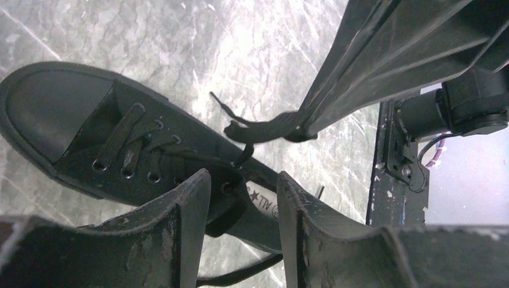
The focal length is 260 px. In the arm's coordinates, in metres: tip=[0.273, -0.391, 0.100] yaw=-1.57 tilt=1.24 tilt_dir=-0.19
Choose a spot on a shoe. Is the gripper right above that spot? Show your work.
Shoe: at (94, 127)
Going straight down, the gripper lands at: (224, 182)
Offset right in the image ~ -0.081 m
Offset up in the image ~ 0.029 m
Image right, in the arm's axes = (cos(yaw), sin(yaw)) = (cos(-1.57), sin(-1.57)) = (0.001, -1.000)
Image up, in the arm's axes = (-sin(yaw), cos(yaw)) = (1.000, 0.001)
Move = offset right * image right + offset up * image up = -0.081 * (0.001, -1.000) + 0.029 * (1.000, 0.001) = (0.029, 0.081) m
Goal = tip + move = (0.273, -0.391) + (0.029, 0.081) = (0.302, -0.310) m
Distance to move = sqrt(0.029**2 + 0.081**2) = 0.086 m
Lined up (within 0.02 m)? 0.086 >= 0.02, so no
